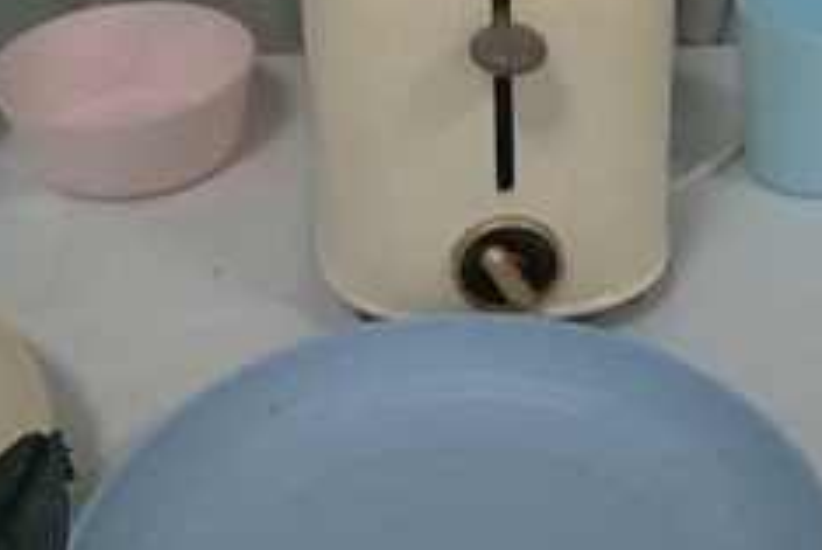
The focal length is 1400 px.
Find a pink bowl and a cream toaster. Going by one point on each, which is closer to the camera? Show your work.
Pink bowl: pixel (96, 92), depth ≈ 68.1 cm
Cream toaster: pixel (484, 15), depth ≈ 45.6 cm
Comparison: 45.6 < 68.1
Closer: cream toaster
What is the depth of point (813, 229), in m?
0.595
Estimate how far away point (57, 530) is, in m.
0.095
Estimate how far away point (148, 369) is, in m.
0.521
